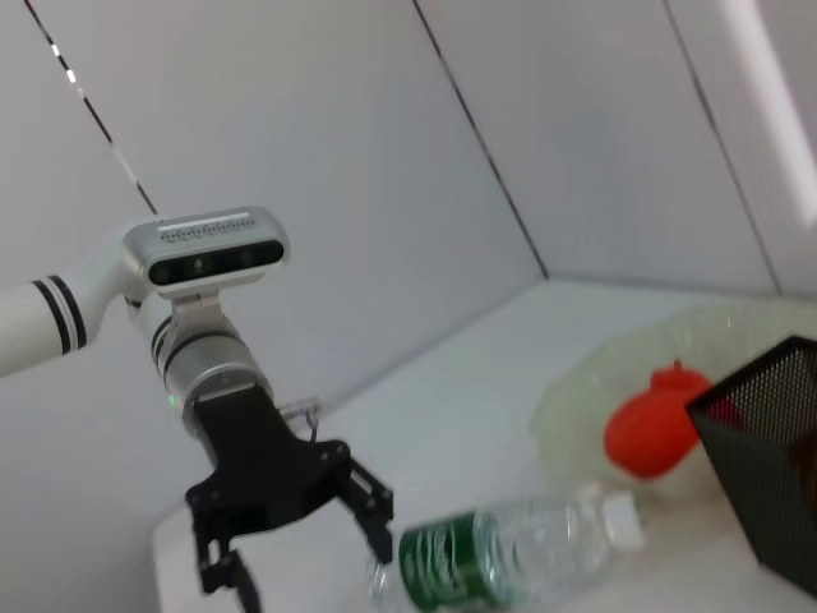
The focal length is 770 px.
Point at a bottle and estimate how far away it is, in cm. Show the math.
Location: (503, 556)
Edges: (372, 572), (644, 539)
Span in the image = √((644 − 372)² + (572 − 539)²) = 274 px
Real span ≈ 17.2 cm
Depth = focal length × real span ÷ span in the image = 770 × 17.2 ÷ 274 = 48.3 cm
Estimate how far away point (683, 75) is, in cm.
64.2
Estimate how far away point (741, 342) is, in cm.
57.4
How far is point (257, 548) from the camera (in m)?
0.73
